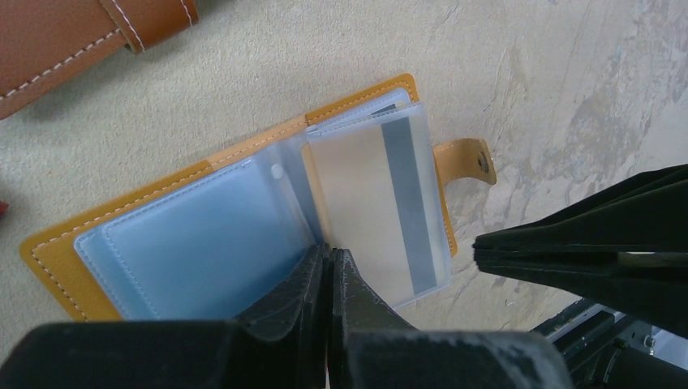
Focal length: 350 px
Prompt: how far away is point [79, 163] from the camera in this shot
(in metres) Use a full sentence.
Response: The range from the camera to point [79, 163] is 0.108 metres.

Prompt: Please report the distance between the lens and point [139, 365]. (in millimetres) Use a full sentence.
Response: The distance between the lens and point [139, 365] is 30 millimetres.

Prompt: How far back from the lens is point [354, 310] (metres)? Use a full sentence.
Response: Seen from the camera, point [354, 310] lies at a depth of 0.080 metres.

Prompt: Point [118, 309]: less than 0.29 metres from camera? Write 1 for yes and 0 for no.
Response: 1

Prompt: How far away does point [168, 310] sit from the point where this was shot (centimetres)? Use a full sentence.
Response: Relative to the camera, point [168, 310] sits at a depth of 12.3 centimetres.

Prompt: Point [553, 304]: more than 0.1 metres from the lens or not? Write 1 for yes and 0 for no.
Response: 1

